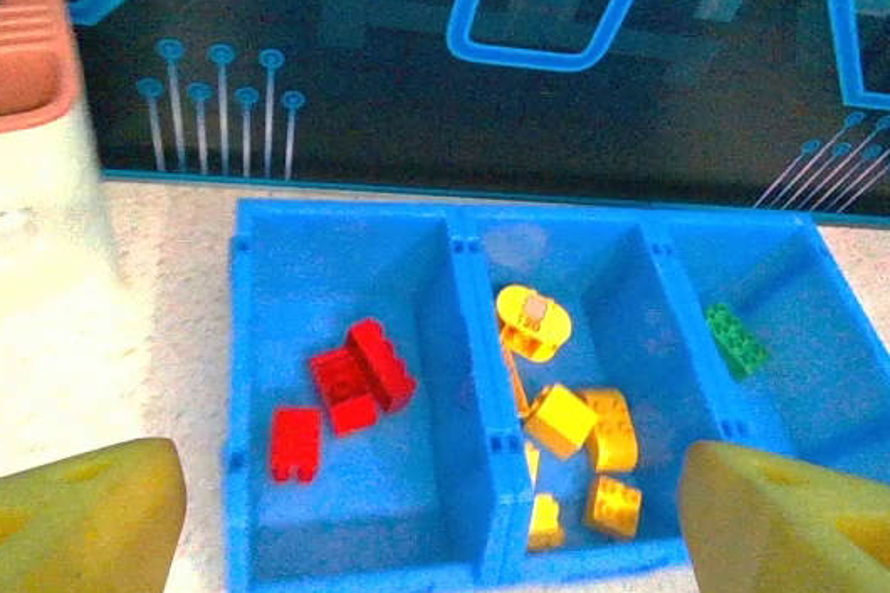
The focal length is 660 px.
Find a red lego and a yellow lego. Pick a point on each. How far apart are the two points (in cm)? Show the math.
Red lego: at (294, 425), depth: about 42.8 cm
Yellow lego: at (560, 422), depth: about 46.7 cm
Offset in the image plane: about 18.3 cm
Depth offset = 46.7 - 42.8 = 3.9 cm
Straight-line distance = sqrt(offset in the image plane^2 + depth offset^2) = sqrt(18.3^2 + 3.9^2) = 18.7 cm
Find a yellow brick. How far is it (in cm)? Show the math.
Position in the image: (612, 446)
Opposite edges: (605, 389), (614, 471)
Apparent span = sqrt((614 - 605)^2 + (471 - 389)^2) = 82 px
Actual span: about 6.0 cm
Distance = focal length * actual span / apparent span = 660 * 6.0 / 82 = 48.3 cm
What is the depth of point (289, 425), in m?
0.427
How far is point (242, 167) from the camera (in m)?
0.588
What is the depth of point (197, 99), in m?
0.522
